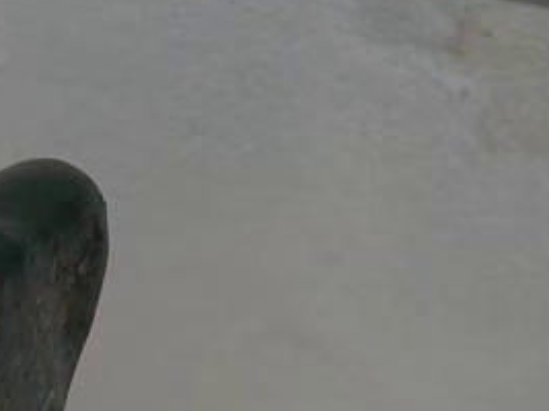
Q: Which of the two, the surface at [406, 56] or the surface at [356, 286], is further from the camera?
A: the surface at [356, 286]
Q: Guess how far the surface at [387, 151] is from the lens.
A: 25.5 centimeters
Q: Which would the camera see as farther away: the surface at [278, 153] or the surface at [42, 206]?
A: the surface at [278, 153]
